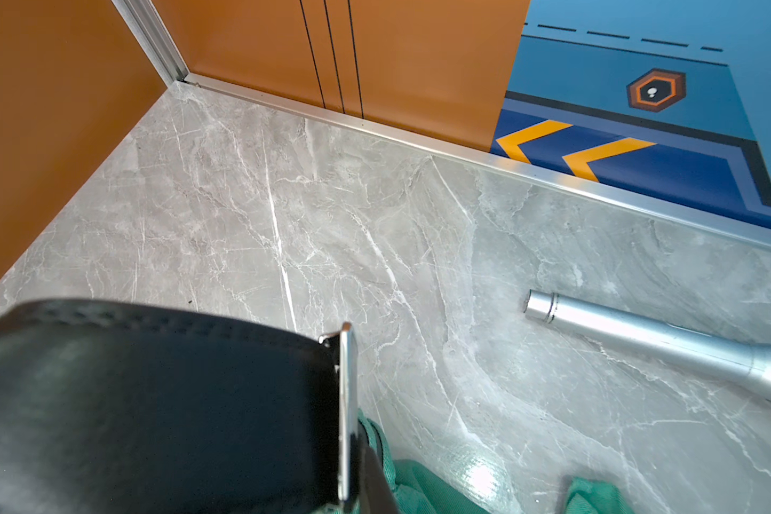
Current distance from fingertips to the silver cylindrical microphone seen at 664,345 (cm)?
Answer: 38.4 cm
